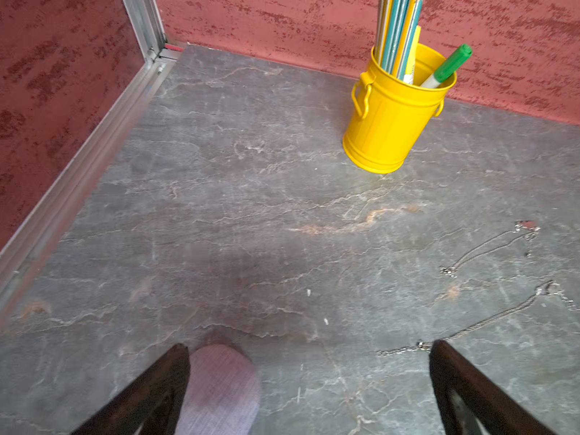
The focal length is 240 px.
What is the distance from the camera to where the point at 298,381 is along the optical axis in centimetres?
20.0

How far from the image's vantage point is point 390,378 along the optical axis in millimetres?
206

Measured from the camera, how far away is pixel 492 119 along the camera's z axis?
0.41m

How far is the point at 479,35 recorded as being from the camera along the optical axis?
374 millimetres

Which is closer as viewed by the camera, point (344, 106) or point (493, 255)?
point (493, 255)

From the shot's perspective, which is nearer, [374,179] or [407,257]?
[407,257]

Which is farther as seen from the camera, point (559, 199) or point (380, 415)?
point (559, 199)

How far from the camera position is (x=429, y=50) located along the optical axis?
268 millimetres

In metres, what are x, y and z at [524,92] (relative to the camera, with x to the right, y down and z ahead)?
(0.450, -0.225, 0.432)

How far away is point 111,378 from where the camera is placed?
0.19 metres

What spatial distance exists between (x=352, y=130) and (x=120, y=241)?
278 mm

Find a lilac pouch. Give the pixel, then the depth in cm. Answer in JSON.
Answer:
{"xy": [221, 388], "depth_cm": 16.7}

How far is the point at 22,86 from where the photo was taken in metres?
0.28

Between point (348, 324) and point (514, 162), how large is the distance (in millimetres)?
378

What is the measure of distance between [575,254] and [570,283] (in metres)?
0.05

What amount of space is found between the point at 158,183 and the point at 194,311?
0.463ft

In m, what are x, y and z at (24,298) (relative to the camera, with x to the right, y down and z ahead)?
(-0.214, 0.062, 0.217)

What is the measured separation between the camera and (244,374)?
0.17 m
